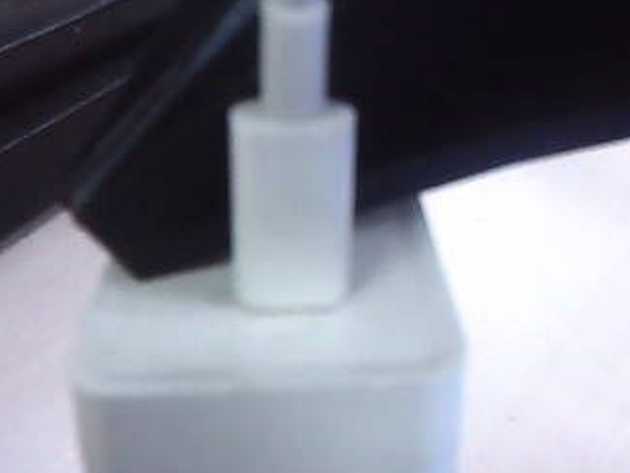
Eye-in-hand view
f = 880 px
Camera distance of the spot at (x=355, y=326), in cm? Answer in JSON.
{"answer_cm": 7.8}
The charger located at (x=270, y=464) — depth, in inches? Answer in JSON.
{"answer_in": 3.1}
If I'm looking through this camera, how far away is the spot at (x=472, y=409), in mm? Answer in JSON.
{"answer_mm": 234}
